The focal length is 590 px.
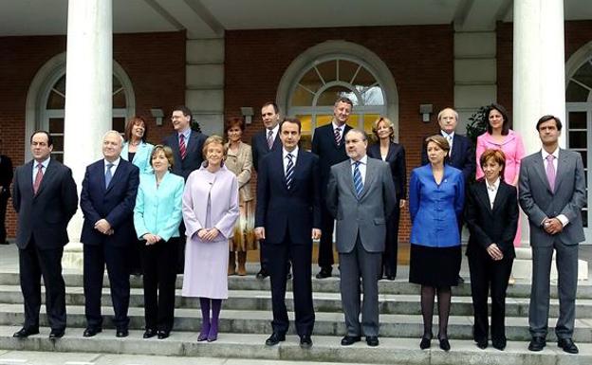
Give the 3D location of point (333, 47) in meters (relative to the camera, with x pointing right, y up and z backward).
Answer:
(0.76, 2.74, -12.10)

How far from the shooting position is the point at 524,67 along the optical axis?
6.76 metres

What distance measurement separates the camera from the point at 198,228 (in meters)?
5.17

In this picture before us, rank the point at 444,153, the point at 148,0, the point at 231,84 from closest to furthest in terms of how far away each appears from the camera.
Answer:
the point at 444,153, the point at 148,0, the point at 231,84

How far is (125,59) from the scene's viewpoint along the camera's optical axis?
12.8 meters

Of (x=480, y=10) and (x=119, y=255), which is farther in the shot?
(x=480, y=10)

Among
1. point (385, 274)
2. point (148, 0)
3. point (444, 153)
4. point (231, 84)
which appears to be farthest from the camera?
point (231, 84)

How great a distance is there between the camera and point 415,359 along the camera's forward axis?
16.4 ft

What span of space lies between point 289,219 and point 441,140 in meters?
1.45

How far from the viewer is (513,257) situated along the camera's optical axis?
4953 mm

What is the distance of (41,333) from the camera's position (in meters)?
5.66

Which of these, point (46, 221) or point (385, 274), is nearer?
point (46, 221)

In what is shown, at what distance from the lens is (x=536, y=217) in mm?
5012

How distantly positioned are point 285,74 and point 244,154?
235 inches

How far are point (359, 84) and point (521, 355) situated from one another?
8068 mm

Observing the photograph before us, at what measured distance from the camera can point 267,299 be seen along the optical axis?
243 inches

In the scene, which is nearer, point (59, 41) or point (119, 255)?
point (119, 255)

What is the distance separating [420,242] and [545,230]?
1064mm

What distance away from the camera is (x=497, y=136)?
19.4 feet

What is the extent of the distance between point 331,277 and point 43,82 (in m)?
9.34

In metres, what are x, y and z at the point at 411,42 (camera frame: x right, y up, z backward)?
(2.31, 2.81, -11.90)

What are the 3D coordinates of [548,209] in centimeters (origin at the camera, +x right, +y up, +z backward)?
(215, -23, -505)

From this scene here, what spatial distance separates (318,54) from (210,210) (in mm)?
7587
